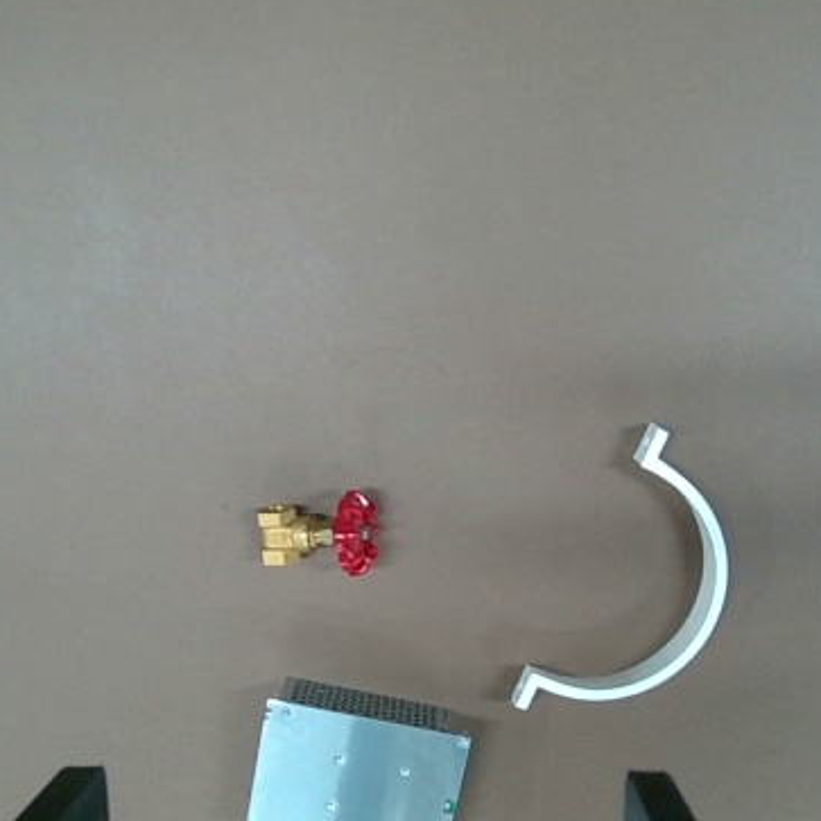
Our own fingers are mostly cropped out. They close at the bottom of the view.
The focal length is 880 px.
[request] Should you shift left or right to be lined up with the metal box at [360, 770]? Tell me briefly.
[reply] Left.
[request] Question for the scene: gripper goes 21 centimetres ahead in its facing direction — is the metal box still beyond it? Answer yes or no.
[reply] Yes.
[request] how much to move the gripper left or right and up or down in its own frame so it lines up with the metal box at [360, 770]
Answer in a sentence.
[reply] Shift 2.9 centimetres left and 15.1 centimetres down.
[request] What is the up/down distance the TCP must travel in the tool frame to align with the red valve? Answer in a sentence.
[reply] Moving 1.0 centimetres up aligns it.
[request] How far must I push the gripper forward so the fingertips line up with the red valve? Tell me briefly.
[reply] 36.0 centimetres in the pointing direction.
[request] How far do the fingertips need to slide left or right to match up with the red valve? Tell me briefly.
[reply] Around 2.9 centimetres left.
